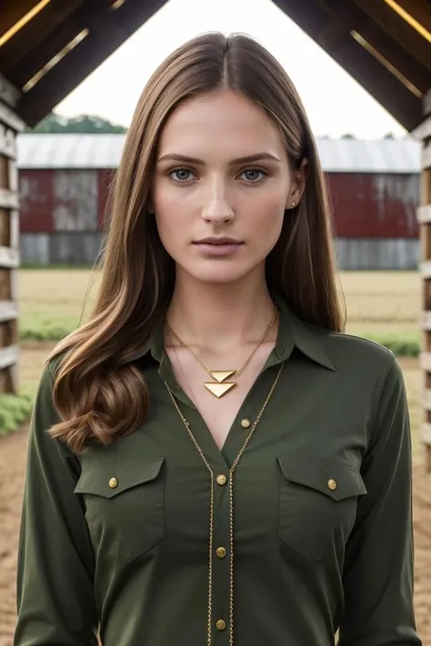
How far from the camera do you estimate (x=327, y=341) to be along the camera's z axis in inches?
72.8

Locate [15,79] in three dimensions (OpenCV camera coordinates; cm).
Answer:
(-143, -175, 633)

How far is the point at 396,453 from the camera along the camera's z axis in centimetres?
175

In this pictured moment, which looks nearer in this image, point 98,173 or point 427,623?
point 427,623

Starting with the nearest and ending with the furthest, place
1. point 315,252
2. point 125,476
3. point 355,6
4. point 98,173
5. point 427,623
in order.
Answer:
point 125,476 < point 315,252 < point 427,623 < point 355,6 < point 98,173

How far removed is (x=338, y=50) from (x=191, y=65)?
484 centimetres

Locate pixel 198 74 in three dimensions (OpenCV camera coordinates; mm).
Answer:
(-32, -466, 1653)

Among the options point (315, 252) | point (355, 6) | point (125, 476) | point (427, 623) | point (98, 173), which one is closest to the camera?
point (125, 476)

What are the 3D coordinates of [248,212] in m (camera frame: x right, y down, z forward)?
(0.06, -0.21, 1.63)

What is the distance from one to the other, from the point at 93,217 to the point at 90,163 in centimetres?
93

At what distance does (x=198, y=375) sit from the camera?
1769 millimetres

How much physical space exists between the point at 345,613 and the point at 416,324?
1268cm

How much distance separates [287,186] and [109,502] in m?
0.70

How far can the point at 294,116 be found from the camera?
5.68 feet

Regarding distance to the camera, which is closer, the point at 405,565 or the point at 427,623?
the point at 405,565

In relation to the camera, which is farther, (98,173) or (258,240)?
(98,173)

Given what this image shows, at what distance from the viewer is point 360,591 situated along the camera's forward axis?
5.74 feet

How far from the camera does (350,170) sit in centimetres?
1538

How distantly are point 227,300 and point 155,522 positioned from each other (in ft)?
1.55

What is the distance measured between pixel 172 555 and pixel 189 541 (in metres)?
0.04

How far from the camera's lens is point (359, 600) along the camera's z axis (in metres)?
1.75

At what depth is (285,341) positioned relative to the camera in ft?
5.91

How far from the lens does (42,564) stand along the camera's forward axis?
1.71 metres
